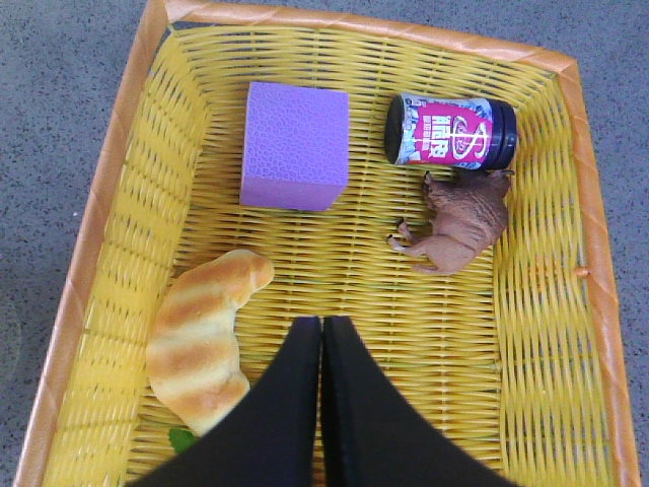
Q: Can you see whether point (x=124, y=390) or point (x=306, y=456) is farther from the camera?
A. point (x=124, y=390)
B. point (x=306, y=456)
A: A
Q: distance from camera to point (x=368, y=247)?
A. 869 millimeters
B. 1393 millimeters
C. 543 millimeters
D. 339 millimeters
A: D
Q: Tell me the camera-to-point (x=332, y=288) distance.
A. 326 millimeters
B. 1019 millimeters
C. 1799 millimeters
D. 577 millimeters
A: A
